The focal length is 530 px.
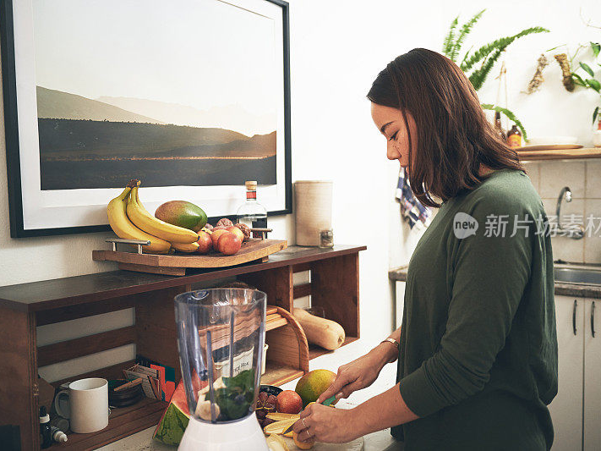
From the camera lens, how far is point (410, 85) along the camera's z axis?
111 centimetres

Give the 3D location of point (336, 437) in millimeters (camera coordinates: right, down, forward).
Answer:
(73, 425, 1052)

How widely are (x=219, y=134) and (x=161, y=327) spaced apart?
2.26 ft

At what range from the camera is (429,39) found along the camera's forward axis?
3321mm

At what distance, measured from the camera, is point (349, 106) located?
2.52m

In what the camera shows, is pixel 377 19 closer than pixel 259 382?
No

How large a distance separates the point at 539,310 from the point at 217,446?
2.11 feet

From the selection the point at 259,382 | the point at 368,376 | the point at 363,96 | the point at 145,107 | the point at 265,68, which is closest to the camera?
the point at 259,382

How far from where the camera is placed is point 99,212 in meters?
1.44

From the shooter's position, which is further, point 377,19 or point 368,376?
point 377,19

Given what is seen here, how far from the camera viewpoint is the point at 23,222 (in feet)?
4.22

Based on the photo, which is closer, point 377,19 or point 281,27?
point 281,27

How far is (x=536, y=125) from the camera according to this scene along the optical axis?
3217mm

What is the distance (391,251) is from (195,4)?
171 cm

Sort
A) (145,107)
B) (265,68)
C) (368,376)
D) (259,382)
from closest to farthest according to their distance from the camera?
(259,382), (368,376), (145,107), (265,68)

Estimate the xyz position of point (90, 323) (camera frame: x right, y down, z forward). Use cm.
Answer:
(-58, 27, 146)

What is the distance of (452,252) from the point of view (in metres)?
1.02

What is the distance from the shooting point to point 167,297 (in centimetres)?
143

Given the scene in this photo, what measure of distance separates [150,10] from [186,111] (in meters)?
0.31

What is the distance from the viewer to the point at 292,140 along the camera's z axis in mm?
2162

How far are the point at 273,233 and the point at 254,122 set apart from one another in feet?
1.40

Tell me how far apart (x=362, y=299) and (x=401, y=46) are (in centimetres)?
145

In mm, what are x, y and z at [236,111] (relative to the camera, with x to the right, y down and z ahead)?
(-228, -406, 1870)
